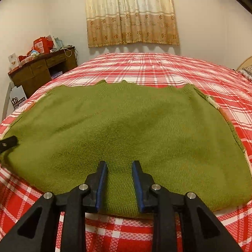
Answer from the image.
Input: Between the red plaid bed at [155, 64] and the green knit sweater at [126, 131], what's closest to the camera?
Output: the green knit sweater
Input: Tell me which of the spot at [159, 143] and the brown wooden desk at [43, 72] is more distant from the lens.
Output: the brown wooden desk at [43, 72]
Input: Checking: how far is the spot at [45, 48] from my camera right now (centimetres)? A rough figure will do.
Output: 131 cm
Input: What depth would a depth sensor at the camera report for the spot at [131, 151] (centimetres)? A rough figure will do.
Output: 12 cm
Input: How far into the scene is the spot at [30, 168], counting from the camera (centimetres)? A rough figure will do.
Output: 10 cm
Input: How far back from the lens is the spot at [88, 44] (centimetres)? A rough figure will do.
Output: 162 cm
